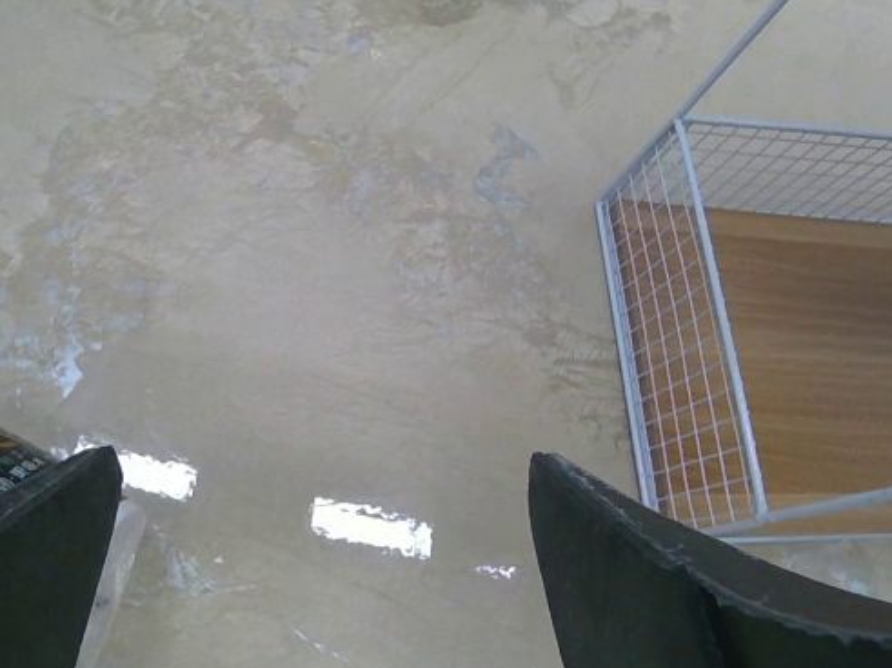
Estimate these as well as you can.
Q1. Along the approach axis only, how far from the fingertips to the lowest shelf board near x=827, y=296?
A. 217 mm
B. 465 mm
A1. A. 217 mm

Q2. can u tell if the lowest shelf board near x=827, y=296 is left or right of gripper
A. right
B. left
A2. A. right

